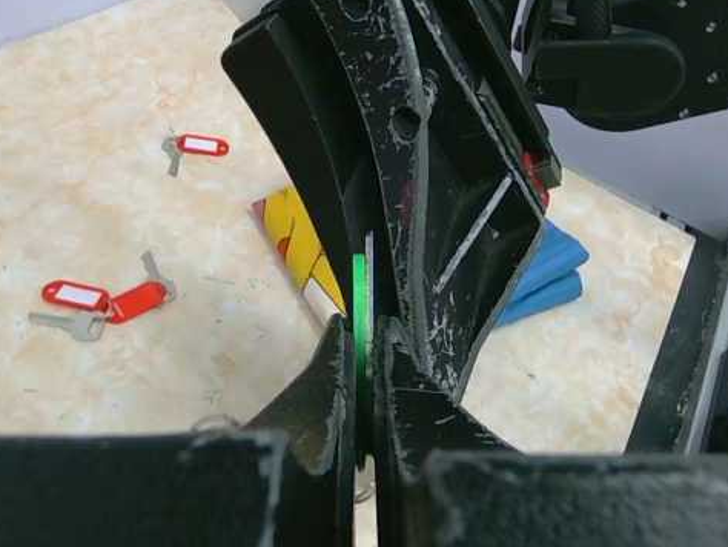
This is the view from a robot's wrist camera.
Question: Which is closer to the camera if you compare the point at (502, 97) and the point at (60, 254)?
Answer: The point at (502, 97)

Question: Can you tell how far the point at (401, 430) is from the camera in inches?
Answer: 3.2 in

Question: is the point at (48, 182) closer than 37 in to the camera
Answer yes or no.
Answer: Yes

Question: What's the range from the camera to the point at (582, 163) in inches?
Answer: 29.0 in

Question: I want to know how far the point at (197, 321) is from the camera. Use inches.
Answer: 17.8 in

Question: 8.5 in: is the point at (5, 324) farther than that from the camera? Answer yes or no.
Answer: Yes

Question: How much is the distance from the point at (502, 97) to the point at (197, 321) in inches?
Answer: 13.1 in

